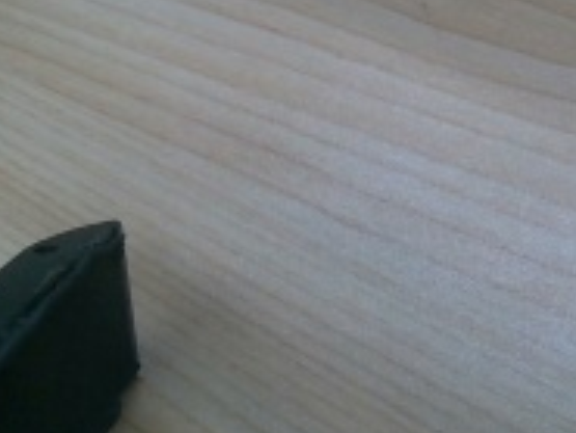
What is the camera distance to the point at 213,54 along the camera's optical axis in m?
0.129

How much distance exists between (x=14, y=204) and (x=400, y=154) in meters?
0.066

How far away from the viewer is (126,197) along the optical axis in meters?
0.118

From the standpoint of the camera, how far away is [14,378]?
65 millimetres

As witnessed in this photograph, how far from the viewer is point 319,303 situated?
10.6 cm

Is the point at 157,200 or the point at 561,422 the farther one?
the point at 157,200

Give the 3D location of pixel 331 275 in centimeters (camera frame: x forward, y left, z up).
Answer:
(10.7, -0.7, -0.9)

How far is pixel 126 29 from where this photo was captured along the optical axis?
13.4 centimetres

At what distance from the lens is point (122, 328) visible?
0.085m

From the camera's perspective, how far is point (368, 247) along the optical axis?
10.9 cm

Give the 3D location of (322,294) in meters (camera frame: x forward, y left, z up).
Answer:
(0.106, -0.006, -0.012)

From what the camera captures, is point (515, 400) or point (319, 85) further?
point (319, 85)

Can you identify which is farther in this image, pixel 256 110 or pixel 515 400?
pixel 256 110

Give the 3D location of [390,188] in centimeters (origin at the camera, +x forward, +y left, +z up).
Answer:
(11.3, -1.8, 0.5)

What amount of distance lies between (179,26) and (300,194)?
45 mm

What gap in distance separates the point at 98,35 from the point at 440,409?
0.093 meters

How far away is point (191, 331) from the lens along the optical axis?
4.17 inches

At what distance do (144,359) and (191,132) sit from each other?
4.0 centimetres

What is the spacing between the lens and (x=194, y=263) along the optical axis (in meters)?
0.111
